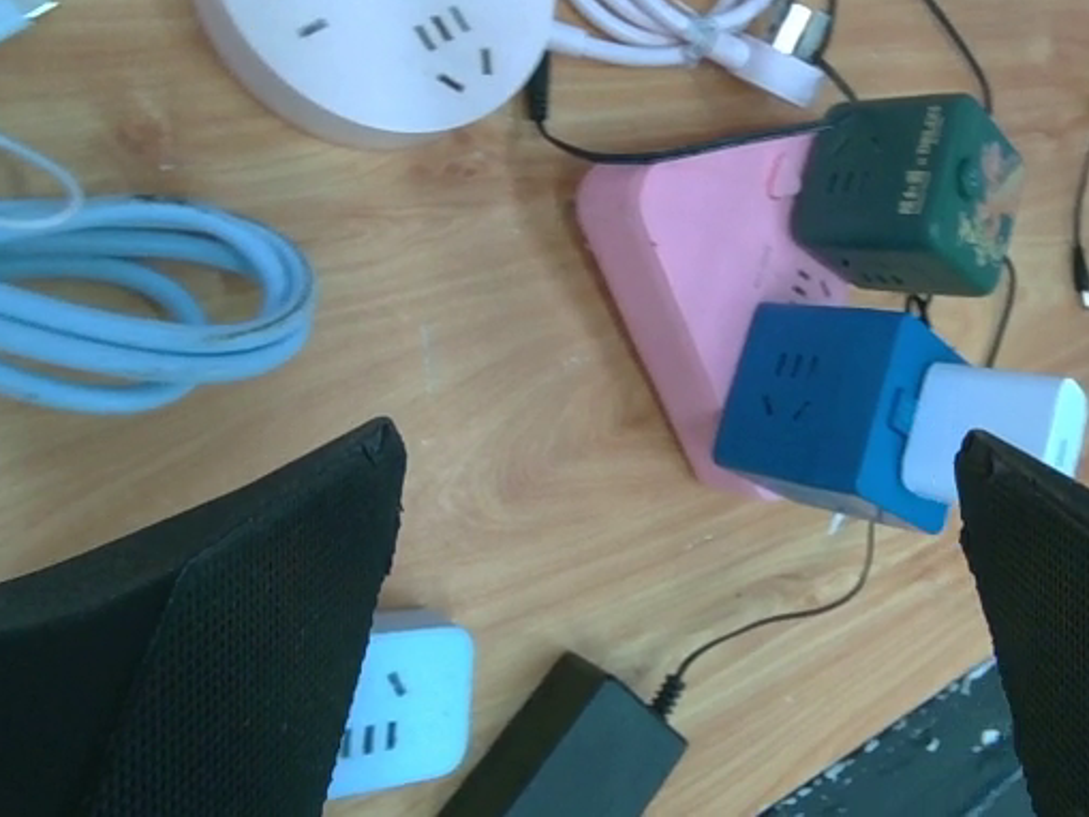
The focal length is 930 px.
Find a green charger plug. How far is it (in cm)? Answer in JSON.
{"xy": [910, 180], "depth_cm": 30.1}
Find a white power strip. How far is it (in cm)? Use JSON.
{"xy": [405, 736], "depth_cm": 26.0}
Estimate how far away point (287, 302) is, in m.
0.244
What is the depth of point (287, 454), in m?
0.268
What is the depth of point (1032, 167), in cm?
48.1
